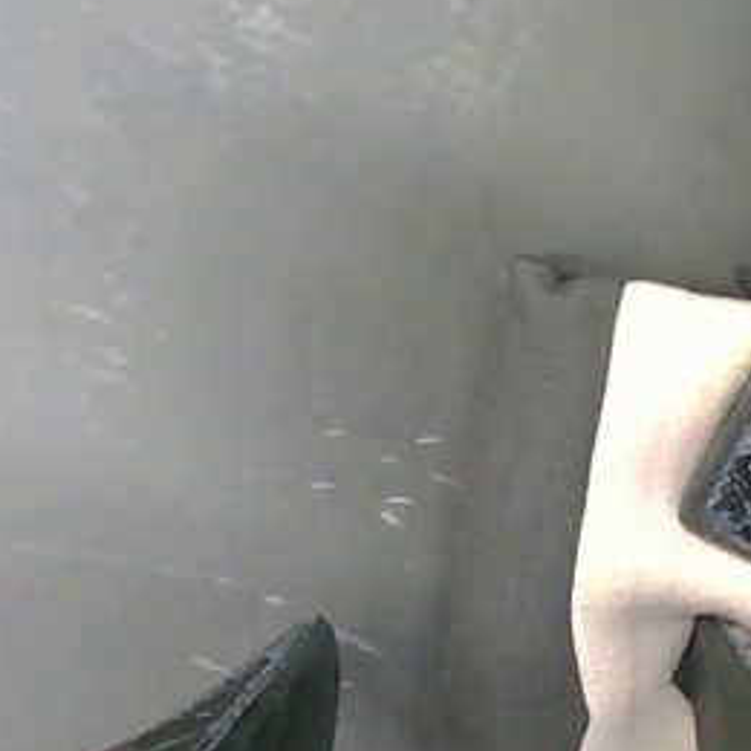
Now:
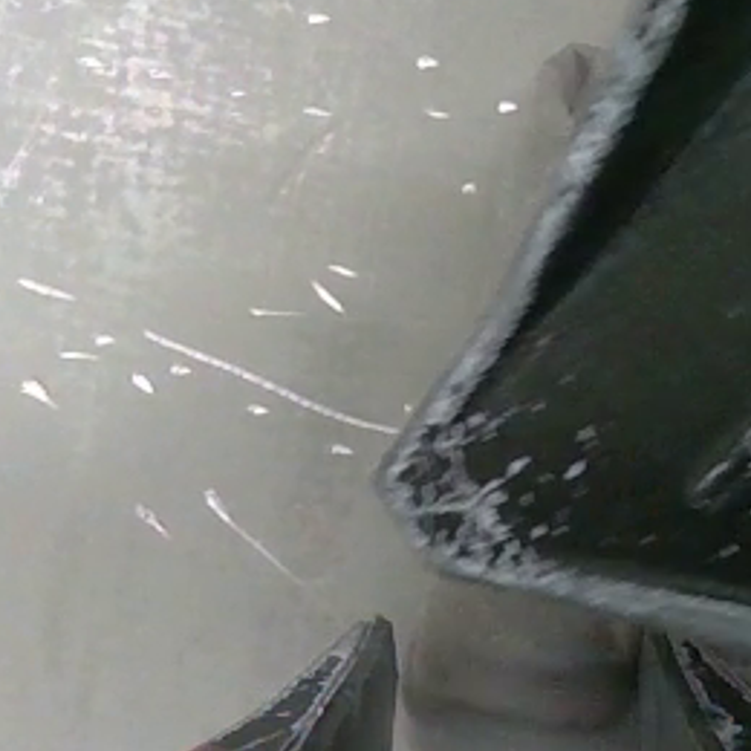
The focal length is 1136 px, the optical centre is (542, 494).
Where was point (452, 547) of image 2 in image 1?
moved
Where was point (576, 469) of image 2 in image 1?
moved
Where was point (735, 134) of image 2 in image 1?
moved
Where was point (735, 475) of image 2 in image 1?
moved
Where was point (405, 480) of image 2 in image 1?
moved
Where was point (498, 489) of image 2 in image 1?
moved
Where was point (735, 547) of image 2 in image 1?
moved
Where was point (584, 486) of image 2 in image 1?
moved
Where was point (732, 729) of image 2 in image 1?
on the gripper
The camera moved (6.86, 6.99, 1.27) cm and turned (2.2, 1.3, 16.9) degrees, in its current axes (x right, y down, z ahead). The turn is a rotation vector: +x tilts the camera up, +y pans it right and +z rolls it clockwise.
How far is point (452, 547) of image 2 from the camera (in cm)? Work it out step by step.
In image 1: it moved, so can't triangulate
Estimated depth ~ 10.3 cm
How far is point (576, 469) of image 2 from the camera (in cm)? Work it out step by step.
In image 1: it moved, so can't triangulate
Estimated depth ~ 9.1 cm
